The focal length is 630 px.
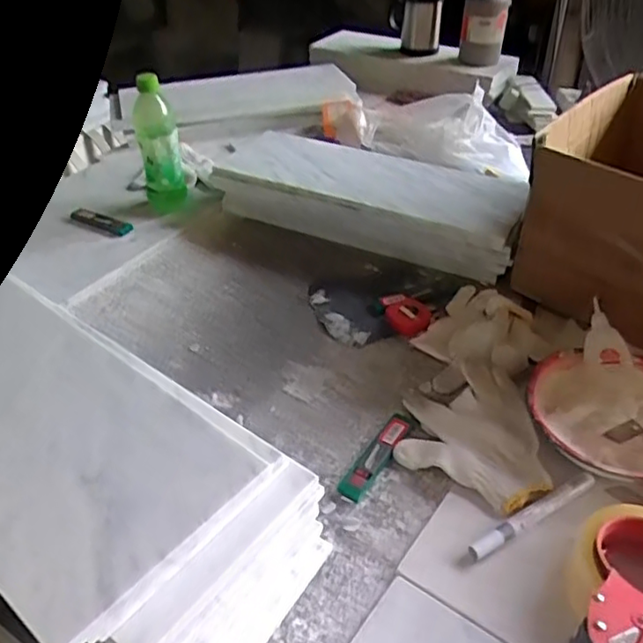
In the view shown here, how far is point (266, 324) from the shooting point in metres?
0.820

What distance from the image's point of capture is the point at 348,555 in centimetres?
56.5

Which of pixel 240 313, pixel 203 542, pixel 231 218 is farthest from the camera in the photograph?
pixel 231 218

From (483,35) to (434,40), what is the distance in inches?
5.62

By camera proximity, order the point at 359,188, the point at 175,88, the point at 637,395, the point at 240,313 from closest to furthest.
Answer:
the point at 637,395 → the point at 240,313 → the point at 359,188 → the point at 175,88

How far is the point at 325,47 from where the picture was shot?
1.671 m

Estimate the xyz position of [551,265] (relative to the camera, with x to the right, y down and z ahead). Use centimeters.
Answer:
(28.0, -6.8, 77.0)

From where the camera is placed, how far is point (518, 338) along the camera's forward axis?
0.755 meters

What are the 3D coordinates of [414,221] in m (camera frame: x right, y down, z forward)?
(0.125, -0.135, 0.854)

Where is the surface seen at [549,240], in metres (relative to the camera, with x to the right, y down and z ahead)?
(0.269, -0.096, 0.750)

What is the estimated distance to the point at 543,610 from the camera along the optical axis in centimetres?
50.7

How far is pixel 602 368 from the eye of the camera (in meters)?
0.657

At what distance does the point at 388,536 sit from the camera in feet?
1.898

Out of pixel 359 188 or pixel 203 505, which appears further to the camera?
pixel 359 188

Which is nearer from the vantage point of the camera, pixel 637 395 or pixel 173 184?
pixel 637 395

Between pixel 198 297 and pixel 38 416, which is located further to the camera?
pixel 198 297

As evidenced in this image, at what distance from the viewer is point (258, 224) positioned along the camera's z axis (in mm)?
1041

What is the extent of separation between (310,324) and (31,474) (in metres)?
0.460

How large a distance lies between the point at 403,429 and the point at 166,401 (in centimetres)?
29.4

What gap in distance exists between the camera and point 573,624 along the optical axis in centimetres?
49.5

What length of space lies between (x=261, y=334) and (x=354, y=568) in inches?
13.32

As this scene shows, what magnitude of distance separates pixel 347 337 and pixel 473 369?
0.599 ft

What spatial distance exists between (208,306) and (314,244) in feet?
0.691
